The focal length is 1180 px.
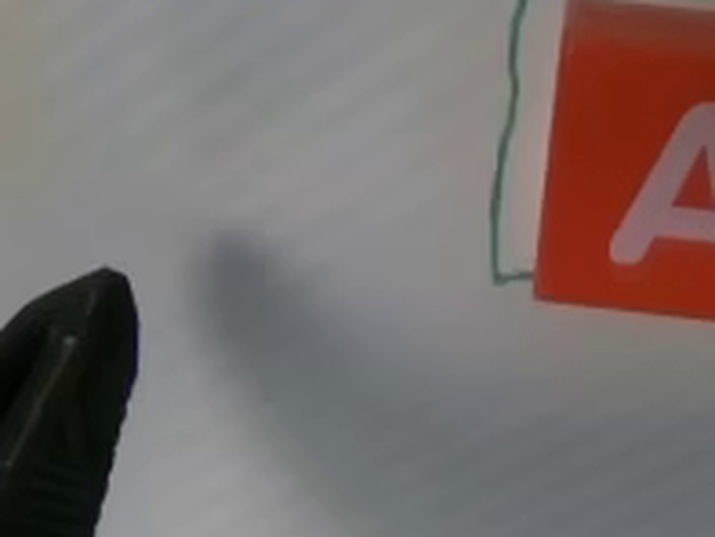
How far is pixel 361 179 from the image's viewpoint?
136 mm

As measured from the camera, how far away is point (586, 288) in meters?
0.123

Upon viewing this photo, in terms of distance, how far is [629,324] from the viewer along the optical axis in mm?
138

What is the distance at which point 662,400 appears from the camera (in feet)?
0.463

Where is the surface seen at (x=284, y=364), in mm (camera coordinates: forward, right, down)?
(148, -9, 12)

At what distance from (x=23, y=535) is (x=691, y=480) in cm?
8.5

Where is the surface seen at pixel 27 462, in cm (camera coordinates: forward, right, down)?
(9.8, -2.7, 1.6)

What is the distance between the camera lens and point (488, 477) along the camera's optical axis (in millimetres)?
150

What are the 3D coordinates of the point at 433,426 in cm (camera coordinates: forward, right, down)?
(14.8, 1.0, 2.0)

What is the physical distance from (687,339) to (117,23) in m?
0.074

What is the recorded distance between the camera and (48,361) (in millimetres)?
107

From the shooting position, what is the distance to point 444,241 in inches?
5.41

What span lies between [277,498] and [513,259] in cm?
4.8

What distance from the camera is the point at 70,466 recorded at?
0.108m

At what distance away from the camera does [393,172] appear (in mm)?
135
